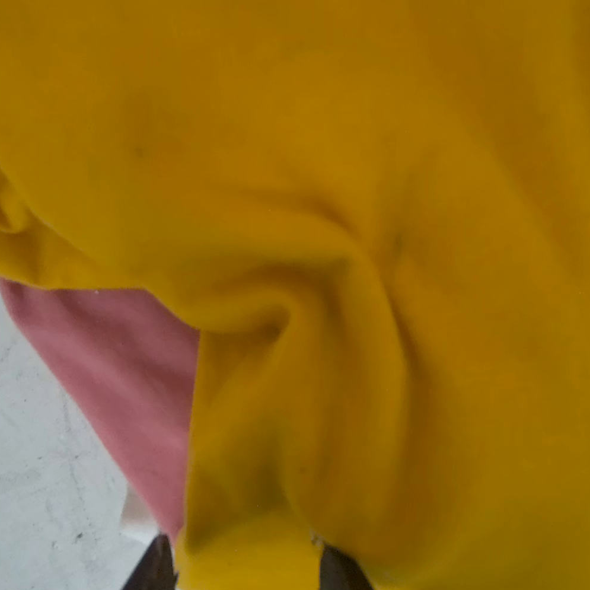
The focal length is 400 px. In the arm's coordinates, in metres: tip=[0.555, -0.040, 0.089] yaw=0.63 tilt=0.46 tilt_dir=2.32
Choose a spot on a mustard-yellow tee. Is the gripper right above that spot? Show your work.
Mustard-yellow tee: pixel (461, 181)
Where the gripper would land: (242, 551)
Error right in the image ≈ 0.047 m
Error up in the image ≈ 0.080 m
Image right, in the arm's axes = (cos(yaw), sin(yaw)) = (cos(0.63), sin(0.63)) = (0.808, 0.589)
Image up, in the arm's axes = (-sin(yaw), cos(yaw)) = (-0.589, 0.808)
Move = error right × image right + error up × image up = 0.047 × (0.808, 0.589) + 0.080 × (-0.589, 0.808) = (-0.009, 0.092) m
New position = tip + move = (0.555, -0.040) + (-0.009, 0.092) = (0.546, 0.052) m
Distance to move = √((-0.009)² + 0.092²) = 0.092 m
Lined up (within 0.02 m)? 0.092 ≥ 0.02, so no
